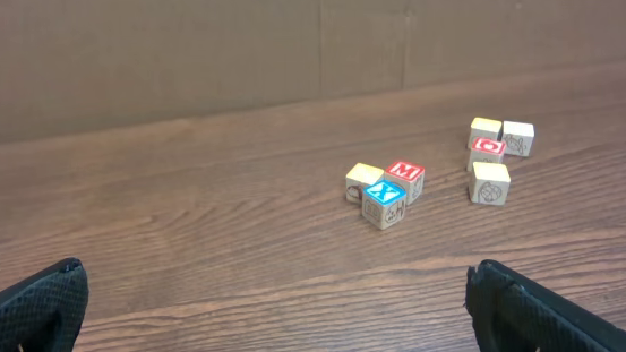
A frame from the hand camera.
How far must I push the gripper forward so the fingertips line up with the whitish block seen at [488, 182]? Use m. 0.231 metres.
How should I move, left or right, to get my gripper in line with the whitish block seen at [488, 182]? Right.
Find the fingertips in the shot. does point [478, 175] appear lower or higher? Higher.
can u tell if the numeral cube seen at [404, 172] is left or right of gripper Right.
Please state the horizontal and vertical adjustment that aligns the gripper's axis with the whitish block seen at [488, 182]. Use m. 0.206 metres to the right; 0.111 metres down.
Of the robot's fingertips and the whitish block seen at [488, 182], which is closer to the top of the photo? The whitish block seen at [488, 182].
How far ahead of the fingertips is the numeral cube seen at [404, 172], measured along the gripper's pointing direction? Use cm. 25.4 centimetres.
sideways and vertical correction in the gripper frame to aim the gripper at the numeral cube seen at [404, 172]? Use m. 0.132 metres to the right; 0.113 metres down.
